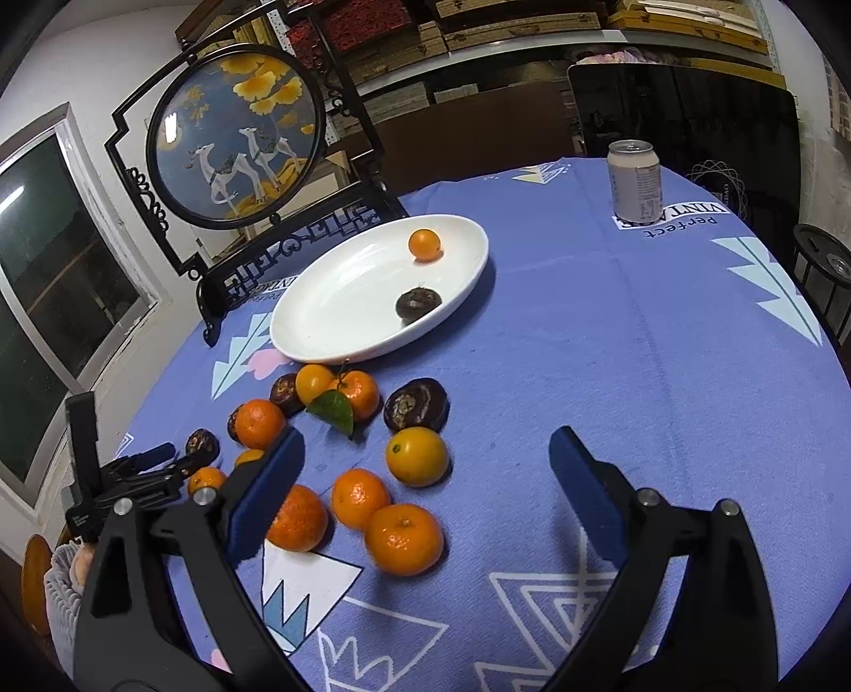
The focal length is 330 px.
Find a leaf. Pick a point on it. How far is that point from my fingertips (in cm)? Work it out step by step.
Where the fingertips would meet: at (428, 428), depth ≈ 12.9 cm
Leaf: at (329, 407), depth ≈ 21.1 cm
Ahead = object depth − fingertip depth = 21.1 − 12.9 = 8.2 cm
Right of the fingertips ≈ -6.6 cm
Down from the fingertips ≈ 1.0 cm
Total distance = √(ahead² + right² + down²) = √(8.2² + (-6.6)² + 1.0²) = 10.6 cm
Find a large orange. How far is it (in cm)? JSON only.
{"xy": [299, 525], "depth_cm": 15.9}
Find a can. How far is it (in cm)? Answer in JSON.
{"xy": [633, 162], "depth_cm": 25.5}
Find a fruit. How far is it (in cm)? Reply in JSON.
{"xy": [403, 536], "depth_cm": 13.7}
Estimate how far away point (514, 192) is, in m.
0.458
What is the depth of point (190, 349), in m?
0.482
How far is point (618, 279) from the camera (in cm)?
25.4
